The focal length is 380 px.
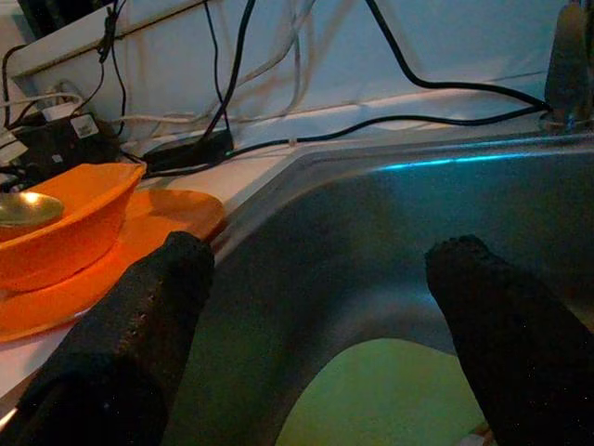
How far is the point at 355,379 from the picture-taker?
0.337 metres

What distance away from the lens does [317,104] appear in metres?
0.471

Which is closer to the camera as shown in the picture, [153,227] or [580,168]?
[580,168]

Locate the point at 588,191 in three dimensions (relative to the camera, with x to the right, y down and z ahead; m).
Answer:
(0.227, -0.022, 0.287)

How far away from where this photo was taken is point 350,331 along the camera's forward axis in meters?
0.379

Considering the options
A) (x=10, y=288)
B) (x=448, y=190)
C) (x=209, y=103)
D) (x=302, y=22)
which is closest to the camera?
(x=10, y=288)

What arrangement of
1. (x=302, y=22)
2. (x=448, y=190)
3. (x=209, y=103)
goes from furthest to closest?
(x=209, y=103)
(x=302, y=22)
(x=448, y=190)

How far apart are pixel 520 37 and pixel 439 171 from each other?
14.4 cm

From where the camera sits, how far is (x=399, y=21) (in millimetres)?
371

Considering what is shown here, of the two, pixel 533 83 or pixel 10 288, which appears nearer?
pixel 10 288

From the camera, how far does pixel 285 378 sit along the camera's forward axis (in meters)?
0.331

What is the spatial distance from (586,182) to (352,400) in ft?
0.843

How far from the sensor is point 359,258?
1.251 feet

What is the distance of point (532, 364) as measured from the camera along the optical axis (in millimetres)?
64

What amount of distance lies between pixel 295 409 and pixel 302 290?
4.05 inches

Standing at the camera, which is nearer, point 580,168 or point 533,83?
point 580,168

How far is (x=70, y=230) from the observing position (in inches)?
10.08

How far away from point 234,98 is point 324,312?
1.029 ft

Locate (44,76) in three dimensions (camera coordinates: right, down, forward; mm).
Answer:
(-476, -271, 700)

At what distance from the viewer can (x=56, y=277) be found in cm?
28.2

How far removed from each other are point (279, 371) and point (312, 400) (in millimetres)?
39

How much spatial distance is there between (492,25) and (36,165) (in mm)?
683

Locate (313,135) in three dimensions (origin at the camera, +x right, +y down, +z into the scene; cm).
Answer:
(2.2, -11.0, 48.2)
